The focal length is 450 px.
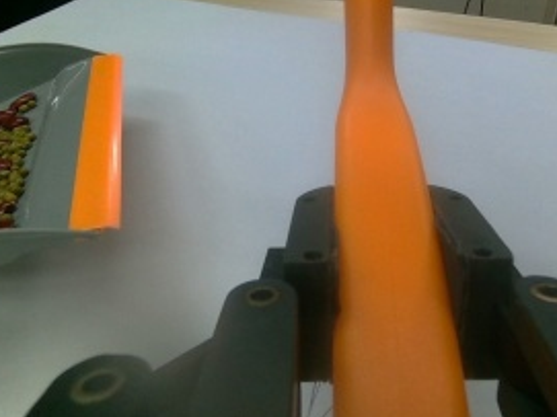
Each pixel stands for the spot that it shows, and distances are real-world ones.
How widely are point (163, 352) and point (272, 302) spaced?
0.425 feet

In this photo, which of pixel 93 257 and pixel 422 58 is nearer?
pixel 93 257

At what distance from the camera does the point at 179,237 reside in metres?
0.232

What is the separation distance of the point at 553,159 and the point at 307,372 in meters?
0.213

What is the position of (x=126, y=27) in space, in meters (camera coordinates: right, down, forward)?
(-0.147, -0.178, 0.455)

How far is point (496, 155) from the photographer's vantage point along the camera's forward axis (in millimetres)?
237

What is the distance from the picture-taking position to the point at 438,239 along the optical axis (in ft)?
0.292

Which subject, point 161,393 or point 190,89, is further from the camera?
point 190,89

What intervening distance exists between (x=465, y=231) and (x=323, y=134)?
0.655 ft

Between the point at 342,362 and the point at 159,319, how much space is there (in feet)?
0.449

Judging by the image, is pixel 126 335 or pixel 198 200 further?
pixel 198 200

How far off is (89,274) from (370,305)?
177 mm

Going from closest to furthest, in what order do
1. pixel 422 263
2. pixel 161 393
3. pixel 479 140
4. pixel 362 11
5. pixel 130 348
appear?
pixel 161 393 < pixel 422 263 < pixel 362 11 < pixel 130 348 < pixel 479 140

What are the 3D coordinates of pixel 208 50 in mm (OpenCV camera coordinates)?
(-58, -136, 390)

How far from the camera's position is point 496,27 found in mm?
384

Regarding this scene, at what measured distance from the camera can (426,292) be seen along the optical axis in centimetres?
8.1

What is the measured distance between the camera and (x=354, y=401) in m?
0.070

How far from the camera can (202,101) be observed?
32.8cm

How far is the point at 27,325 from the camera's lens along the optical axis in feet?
0.683

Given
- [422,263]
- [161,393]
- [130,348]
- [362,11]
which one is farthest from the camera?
[130,348]

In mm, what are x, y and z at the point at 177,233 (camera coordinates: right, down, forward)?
(-49, 12, 234)

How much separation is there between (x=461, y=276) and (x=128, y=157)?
253mm

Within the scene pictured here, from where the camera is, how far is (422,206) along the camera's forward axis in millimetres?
97
